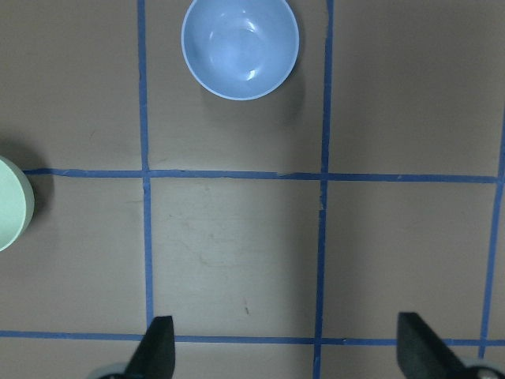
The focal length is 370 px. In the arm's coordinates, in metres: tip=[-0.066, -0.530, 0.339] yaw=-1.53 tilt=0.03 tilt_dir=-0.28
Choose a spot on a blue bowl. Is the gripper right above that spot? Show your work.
Blue bowl: at (241, 43)
Where the gripper would land: (263, 211)
Error right in the image: about -0.024 m
Error up in the image: about 0.219 m
Image right, in the arm's axes = (cos(yaw), sin(yaw)) = (cos(-1.53), sin(-1.53)) = (0.041, -0.999)
Image up, in the arm's axes = (-sin(yaw), cos(yaw)) = (0.999, 0.041)
Move = error right * image right + error up * image up = -0.024 * (0.041, -0.999) + 0.219 * (0.999, 0.041) = (0.218, 0.033) m
New position = tip + move = (-0.066, -0.530) + (0.218, 0.033) = (0.152, -0.497) m
Length of the move = sqrt(0.218^2 + 0.033^2) = 0.220 m
Lined up (within 0.02 m)? 0.220 >= 0.02, so no
